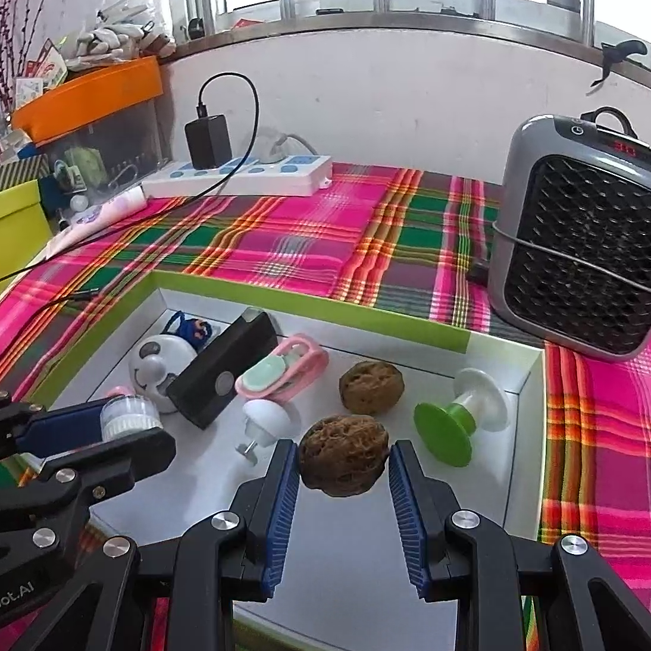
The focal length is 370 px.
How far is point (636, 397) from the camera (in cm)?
17.0
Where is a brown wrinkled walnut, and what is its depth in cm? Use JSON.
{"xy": [344, 452], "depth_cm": 10.8}
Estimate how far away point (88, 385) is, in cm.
18.4
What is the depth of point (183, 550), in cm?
6.6
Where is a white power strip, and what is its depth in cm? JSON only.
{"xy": [298, 175], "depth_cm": 34.4}
